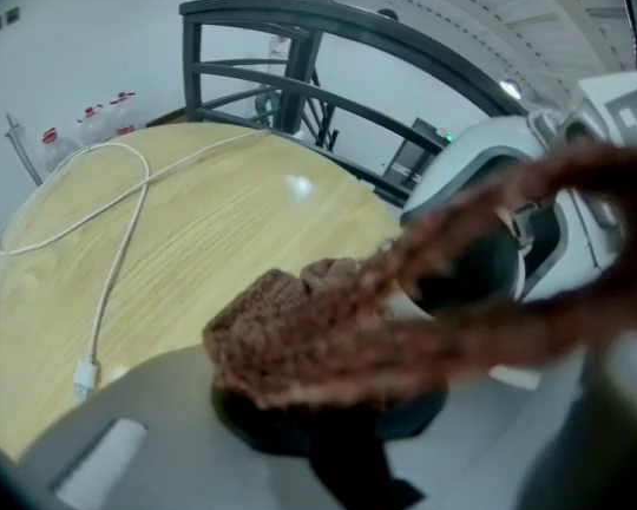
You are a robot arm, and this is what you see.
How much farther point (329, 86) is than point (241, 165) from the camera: 1.764 metres.
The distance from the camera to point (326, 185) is 0.204 metres.
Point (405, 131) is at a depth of 0.362 metres.
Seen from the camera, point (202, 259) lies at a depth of 0.119 metres.
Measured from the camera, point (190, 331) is 0.095 metres away.
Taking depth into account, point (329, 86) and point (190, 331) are 3.114 metres apart.
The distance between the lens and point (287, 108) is 0.985 metres.
